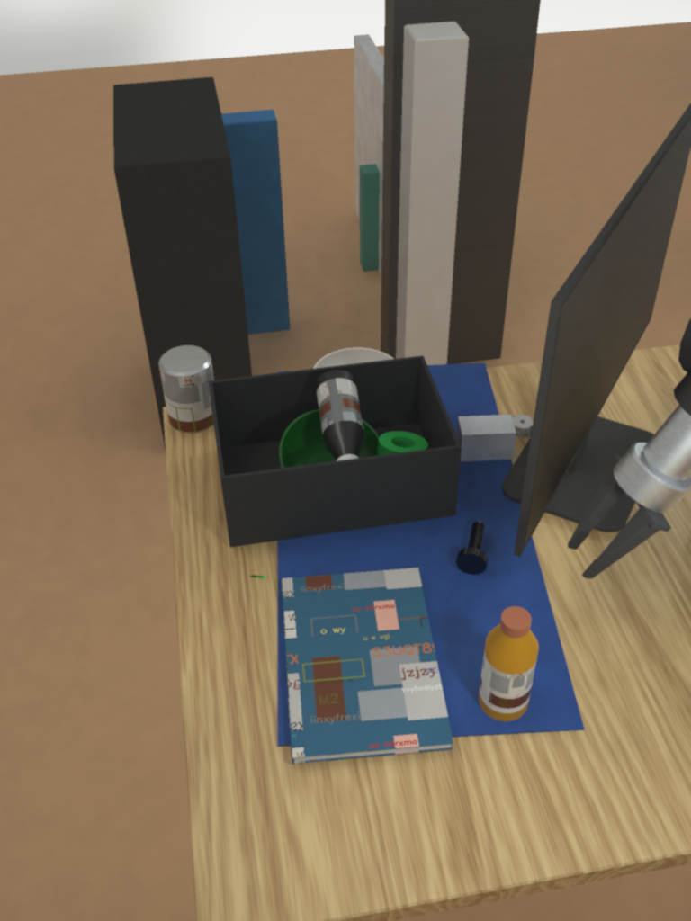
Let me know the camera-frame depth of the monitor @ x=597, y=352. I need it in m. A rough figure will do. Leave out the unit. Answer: 1.1
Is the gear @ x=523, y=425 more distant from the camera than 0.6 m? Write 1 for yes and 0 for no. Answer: 1
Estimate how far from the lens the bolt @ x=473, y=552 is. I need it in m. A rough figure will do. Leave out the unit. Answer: 1.2
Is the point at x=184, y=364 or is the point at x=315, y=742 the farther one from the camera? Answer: point at x=184, y=364
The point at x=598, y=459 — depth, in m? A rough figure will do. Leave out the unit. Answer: 1.4
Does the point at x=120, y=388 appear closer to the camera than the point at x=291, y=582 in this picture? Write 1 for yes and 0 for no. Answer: 0
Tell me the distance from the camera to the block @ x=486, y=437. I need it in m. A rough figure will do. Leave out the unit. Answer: 1.3
